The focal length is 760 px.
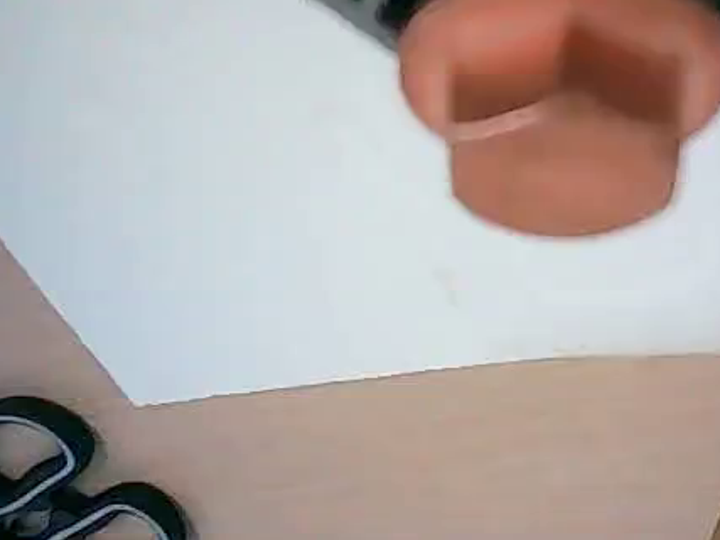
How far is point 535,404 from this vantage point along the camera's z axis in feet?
0.736

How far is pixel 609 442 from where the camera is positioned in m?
0.224

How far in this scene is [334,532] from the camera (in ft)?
0.803

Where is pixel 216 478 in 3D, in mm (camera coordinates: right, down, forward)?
(-45, 65, 243)

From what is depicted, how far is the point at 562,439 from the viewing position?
227 mm

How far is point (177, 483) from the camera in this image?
9.56 inches

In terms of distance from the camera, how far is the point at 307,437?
23.8 cm

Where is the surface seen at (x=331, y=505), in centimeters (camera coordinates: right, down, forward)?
(-0.9, 7.3, 24.3)

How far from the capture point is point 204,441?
24.0cm

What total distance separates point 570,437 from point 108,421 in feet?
0.455

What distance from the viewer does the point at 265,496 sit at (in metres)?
0.244

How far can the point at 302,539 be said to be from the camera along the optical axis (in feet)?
0.807

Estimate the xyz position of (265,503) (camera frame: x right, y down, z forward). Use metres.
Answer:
(-0.030, 0.073, 0.244)
